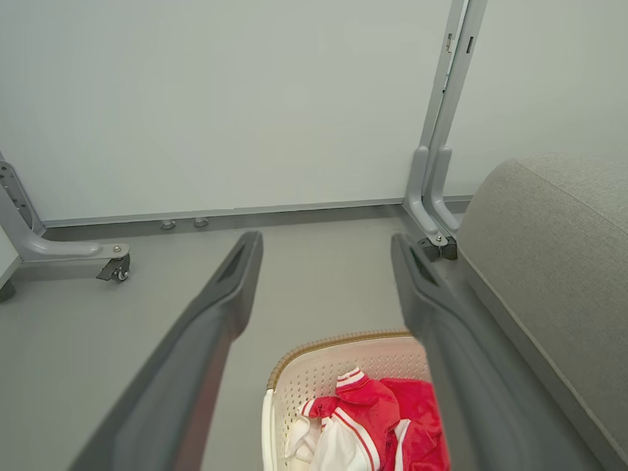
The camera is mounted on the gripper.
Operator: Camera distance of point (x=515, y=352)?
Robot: approximately 0.587m
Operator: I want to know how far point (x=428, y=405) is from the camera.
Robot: approximately 0.464m
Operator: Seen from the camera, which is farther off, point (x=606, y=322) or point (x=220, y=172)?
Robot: point (x=220, y=172)
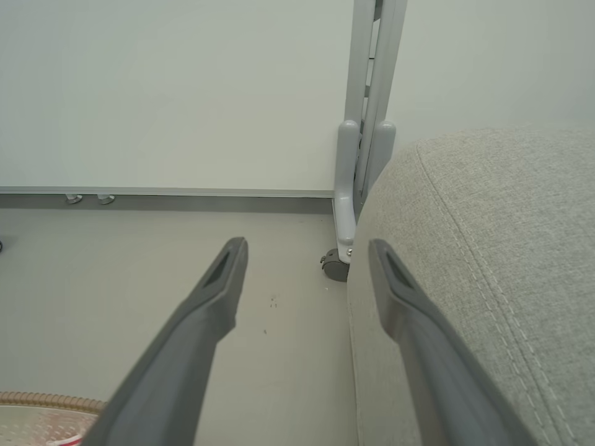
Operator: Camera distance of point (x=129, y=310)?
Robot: approximately 0.519m
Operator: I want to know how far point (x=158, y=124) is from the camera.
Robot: approximately 0.583m
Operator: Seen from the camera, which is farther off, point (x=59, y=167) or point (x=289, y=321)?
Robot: point (x=59, y=167)
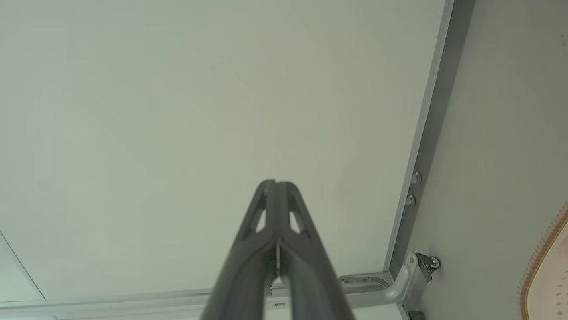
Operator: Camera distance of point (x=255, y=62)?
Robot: approximately 0.714m
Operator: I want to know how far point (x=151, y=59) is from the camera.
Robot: approximately 0.685m
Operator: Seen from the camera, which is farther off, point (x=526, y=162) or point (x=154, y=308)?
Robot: point (x=154, y=308)
